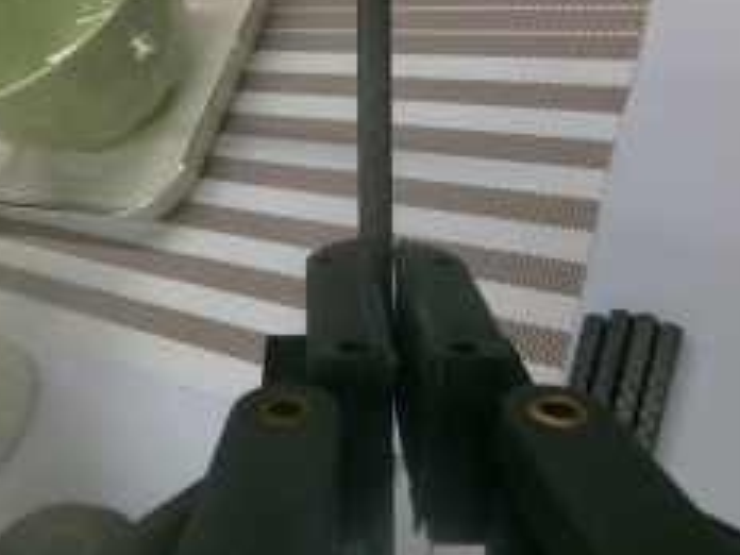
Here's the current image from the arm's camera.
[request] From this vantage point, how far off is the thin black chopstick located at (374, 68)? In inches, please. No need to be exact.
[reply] About 5 in.
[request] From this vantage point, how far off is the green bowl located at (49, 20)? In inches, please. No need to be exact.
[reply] About 13 in.
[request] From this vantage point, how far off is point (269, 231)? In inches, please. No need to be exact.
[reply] About 10 in.
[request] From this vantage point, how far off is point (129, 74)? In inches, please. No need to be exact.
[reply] About 10 in.
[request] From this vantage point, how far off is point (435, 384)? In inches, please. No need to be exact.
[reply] About 3 in.
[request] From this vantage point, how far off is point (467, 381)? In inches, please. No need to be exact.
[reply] About 3 in.
